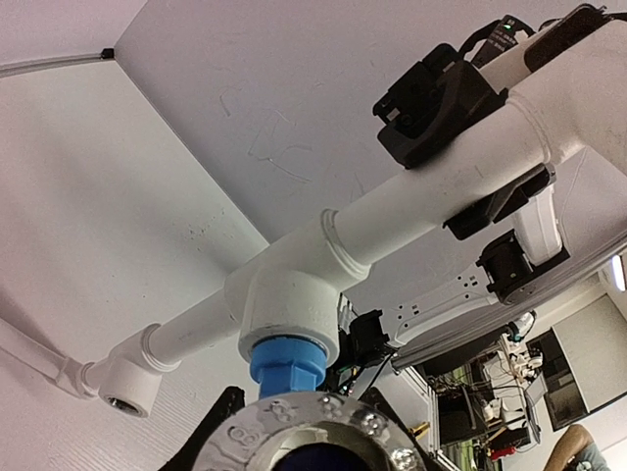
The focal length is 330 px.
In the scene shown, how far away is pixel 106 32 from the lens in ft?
1.740

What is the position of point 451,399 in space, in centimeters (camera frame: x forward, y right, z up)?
(204.4, 105.6, -122.9)

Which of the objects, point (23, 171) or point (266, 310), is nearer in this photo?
point (266, 310)

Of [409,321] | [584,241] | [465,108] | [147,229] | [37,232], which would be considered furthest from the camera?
[584,241]

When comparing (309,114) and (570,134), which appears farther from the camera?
(309,114)

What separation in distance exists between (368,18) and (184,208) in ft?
1.529

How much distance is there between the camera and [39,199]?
0.335m

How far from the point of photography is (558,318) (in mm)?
4410

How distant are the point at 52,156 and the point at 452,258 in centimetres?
76.4

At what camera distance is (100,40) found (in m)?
0.538

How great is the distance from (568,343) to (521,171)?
5709mm

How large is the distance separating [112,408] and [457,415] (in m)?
2.511

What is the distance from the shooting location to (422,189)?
0.113 meters

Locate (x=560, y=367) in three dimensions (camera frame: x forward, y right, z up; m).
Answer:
(3.642, 3.785, -2.037)

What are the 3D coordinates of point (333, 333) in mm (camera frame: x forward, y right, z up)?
(116, 10, -37)

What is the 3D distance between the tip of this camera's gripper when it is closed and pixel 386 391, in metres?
0.749

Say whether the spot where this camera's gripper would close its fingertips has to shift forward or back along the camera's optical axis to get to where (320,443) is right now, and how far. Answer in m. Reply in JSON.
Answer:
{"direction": "back", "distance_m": 0.030}

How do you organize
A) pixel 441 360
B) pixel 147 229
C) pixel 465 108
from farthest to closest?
pixel 441 360 → pixel 147 229 → pixel 465 108

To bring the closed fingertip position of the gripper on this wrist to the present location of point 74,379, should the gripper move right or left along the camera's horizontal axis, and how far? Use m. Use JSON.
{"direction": "left", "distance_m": 0.235}

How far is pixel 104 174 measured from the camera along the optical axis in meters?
0.444

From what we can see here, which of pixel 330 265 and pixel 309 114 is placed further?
pixel 309 114

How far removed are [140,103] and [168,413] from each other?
0.567 m

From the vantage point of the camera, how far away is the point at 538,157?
96 mm

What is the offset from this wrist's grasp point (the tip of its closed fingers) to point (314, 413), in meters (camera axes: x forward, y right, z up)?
(-0.021, 0.002, 0.007)

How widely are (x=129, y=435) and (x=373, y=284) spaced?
58.6cm

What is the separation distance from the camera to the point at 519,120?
95mm

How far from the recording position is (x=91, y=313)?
0.329 metres
